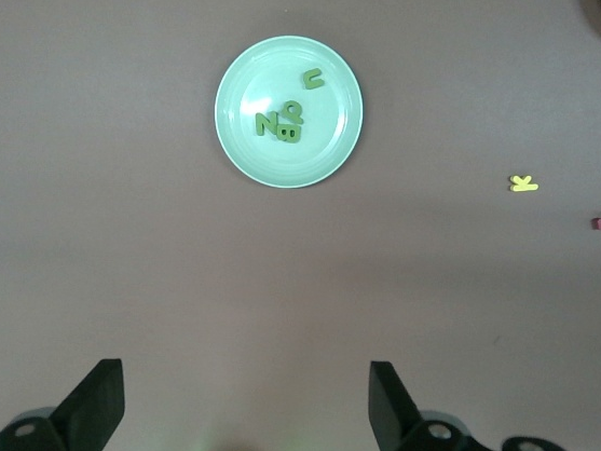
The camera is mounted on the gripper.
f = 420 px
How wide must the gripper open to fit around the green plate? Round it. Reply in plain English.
The green plate measures 0.20 m across.
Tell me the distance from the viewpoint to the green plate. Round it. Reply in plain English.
The depth of the green plate is 0.58 m.
